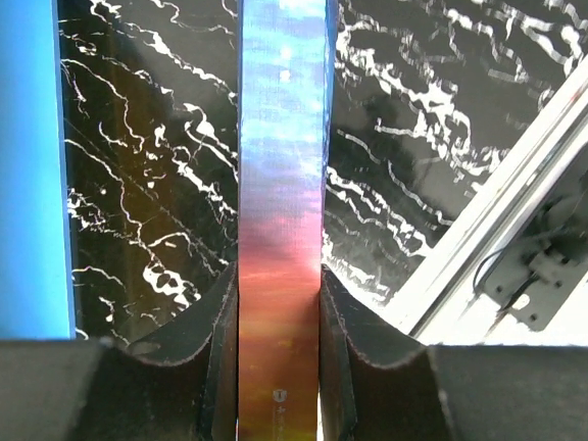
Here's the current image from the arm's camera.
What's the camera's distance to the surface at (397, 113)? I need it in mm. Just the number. 412
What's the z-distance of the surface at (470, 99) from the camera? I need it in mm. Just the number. 414
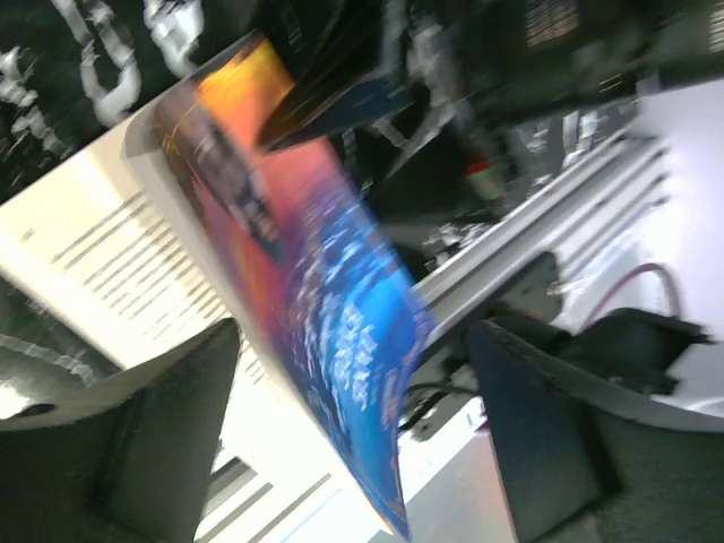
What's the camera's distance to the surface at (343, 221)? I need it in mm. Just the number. 244
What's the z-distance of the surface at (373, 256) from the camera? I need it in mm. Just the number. 261
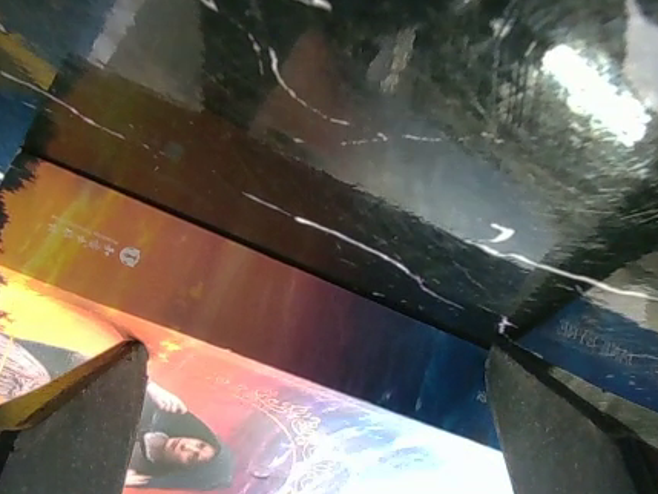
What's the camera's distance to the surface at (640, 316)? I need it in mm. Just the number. 103
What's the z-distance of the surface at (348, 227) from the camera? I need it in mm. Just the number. 107
